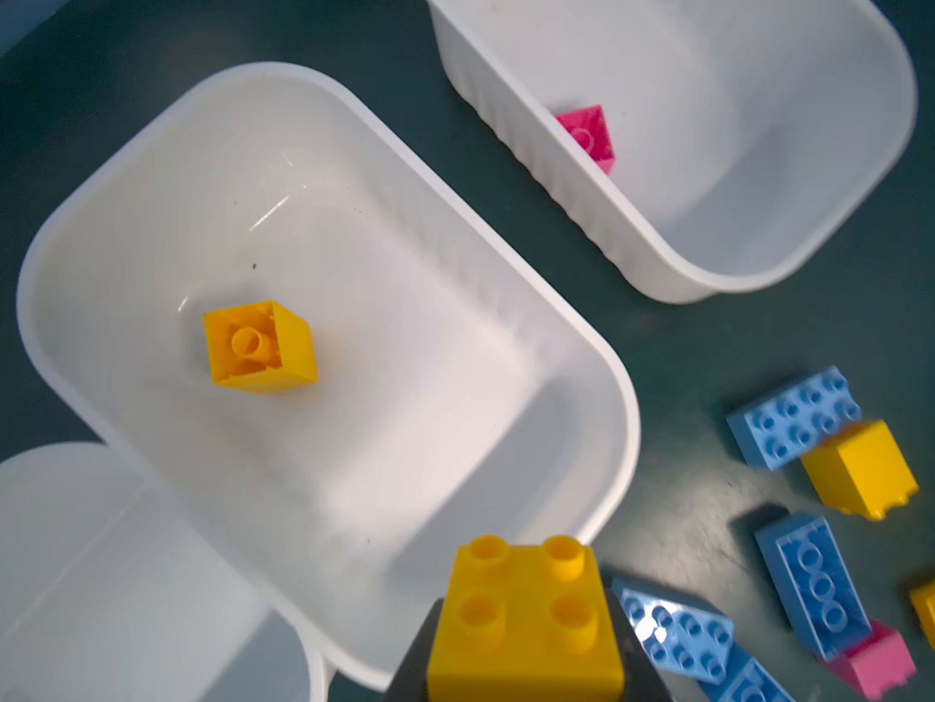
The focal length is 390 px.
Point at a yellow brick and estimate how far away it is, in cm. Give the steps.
Position in the image: (524, 644)
Endpoints: (440, 618), (609, 618)
Size in the image = 609 − 440 = 169 px
True size ≈ 3.2 cm
Distance from the camera = focal length × true size ÷ size in the image = 390 × 3.2 ÷ 169 = 7.4 cm
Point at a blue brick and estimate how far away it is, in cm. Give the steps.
Position in the image: (778, 427)
Endpoints: (740, 447), (850, 393)
Size in the image = √((850 − 740)² + (447 − 393)²) = 123 px
True size ≈ 6.8 cm
Distance from the camera = focal length × true size ÷ size in the image = 390 × 6.8 ÷ 123 = 21.6 cm
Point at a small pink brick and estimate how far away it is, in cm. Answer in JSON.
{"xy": [875, 666], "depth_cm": 20.6}
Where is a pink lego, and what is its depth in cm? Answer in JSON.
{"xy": [582, 123], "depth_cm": 22.3}
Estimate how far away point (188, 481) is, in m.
0.165
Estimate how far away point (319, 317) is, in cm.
22.0
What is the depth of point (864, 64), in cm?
20.0
